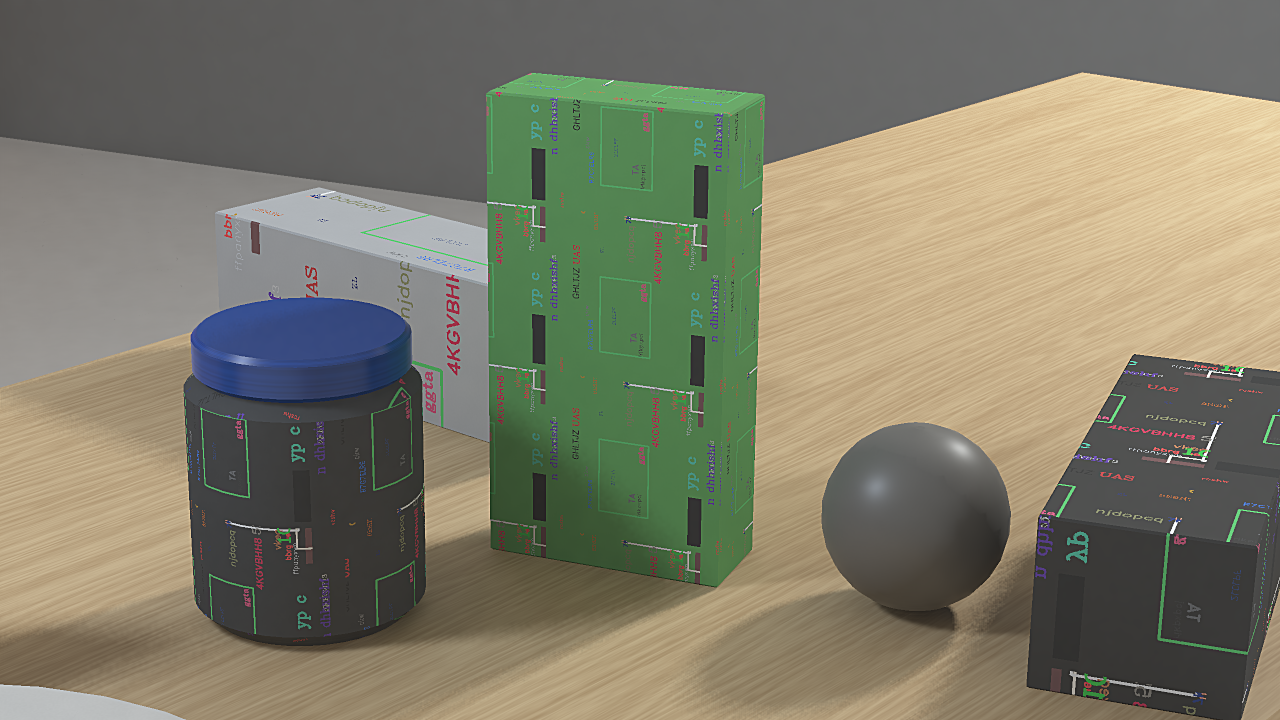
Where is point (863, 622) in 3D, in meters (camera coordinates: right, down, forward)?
(0.079, 0.092, 0.819)

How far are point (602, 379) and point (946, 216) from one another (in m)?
0.558

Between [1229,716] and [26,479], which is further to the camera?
[26,479]

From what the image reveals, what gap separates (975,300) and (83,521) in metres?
0.496

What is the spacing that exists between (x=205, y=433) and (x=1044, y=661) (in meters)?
0.289

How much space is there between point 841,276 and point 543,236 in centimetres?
42.7

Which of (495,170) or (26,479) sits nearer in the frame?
(495,170)

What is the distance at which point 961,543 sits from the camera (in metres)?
0.795

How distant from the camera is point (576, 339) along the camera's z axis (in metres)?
0.838

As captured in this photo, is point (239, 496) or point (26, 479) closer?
point (239, 496)

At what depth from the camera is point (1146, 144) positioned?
60.58 inches

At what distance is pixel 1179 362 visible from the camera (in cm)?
90.4

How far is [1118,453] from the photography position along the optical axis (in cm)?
80.7

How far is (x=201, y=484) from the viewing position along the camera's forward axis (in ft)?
2.584

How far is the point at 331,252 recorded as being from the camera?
1024 mm

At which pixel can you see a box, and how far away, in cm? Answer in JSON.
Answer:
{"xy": [623, 323], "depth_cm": 82.9}

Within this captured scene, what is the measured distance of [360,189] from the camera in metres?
4.802

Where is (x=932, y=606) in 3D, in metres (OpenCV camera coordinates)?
(0.102, 0.086, 0.813)
